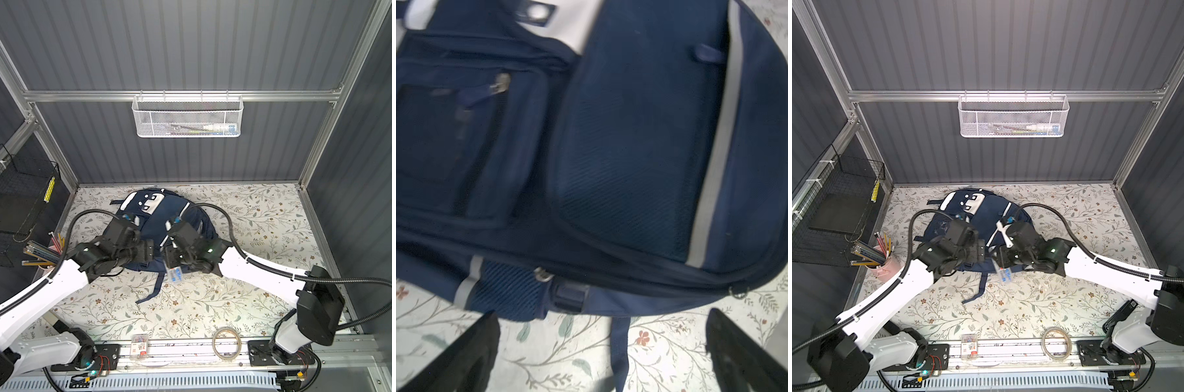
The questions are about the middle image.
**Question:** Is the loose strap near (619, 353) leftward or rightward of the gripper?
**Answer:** right

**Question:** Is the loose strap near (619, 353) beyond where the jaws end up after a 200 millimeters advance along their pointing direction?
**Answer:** No

